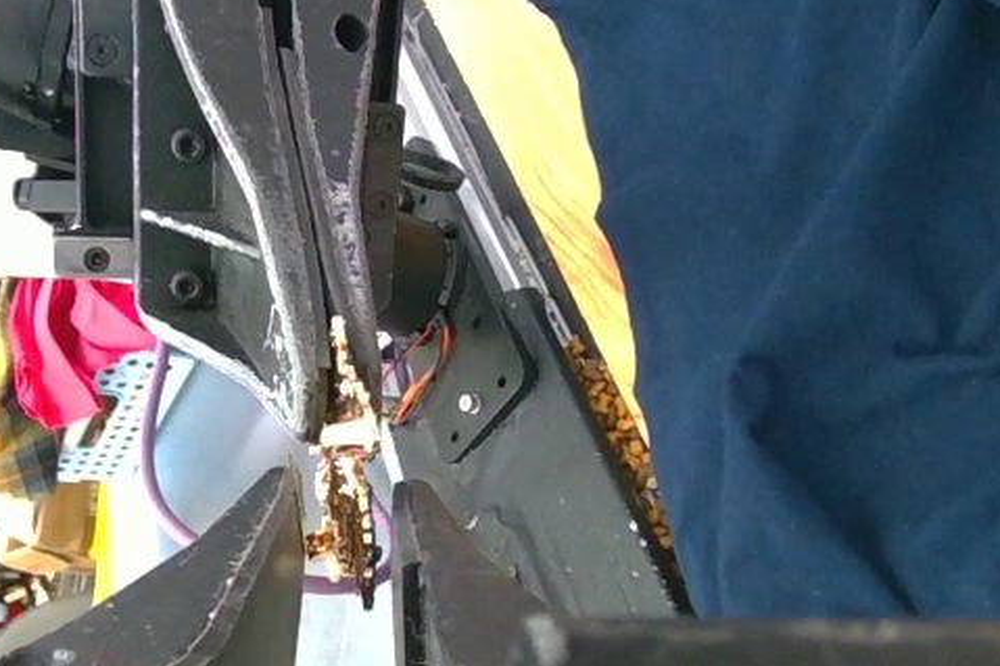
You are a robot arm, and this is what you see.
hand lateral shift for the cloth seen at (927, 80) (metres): 0.162 right
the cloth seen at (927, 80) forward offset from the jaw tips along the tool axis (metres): 0.148
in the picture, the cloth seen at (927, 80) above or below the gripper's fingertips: above
